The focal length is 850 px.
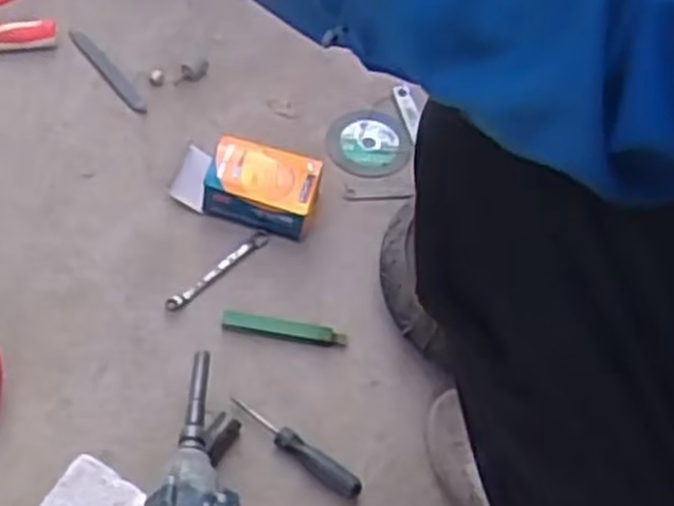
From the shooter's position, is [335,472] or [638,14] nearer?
[638,14]

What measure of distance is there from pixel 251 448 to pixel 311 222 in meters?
0.254

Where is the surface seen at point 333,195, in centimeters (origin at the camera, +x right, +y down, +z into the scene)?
(-0.6, -6.3, 93.4)

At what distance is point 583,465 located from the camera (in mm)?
513

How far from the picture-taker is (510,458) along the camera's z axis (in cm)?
56.5

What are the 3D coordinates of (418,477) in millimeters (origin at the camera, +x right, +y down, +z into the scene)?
(71, 204, 776)

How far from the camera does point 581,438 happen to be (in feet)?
1.624

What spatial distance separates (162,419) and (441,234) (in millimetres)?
446

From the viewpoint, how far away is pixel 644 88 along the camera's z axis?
1.116 ft

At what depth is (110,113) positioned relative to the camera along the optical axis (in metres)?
0.987

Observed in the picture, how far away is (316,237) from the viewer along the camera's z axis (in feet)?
2.918

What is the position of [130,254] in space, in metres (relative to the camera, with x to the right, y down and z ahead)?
(-0.221, 0.002, 0.883)

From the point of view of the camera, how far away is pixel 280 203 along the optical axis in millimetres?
869

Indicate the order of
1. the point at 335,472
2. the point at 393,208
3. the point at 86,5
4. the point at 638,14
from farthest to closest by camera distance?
the point at 86,5 → the point at 393,208 → the point at 335,472 → the point at 638,14

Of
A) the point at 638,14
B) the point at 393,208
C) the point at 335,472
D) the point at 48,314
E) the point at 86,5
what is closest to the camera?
the point at 638,14

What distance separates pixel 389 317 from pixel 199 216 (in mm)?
231

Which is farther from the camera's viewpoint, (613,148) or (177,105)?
(177,105)

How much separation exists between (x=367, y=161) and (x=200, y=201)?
198 mm

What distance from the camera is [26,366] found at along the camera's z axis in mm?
793

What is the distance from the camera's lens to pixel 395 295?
0.818 m

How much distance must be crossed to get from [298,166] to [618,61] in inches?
22.43

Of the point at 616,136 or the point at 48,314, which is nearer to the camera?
the point at 616,136

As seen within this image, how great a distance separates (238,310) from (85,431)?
0.625 ft
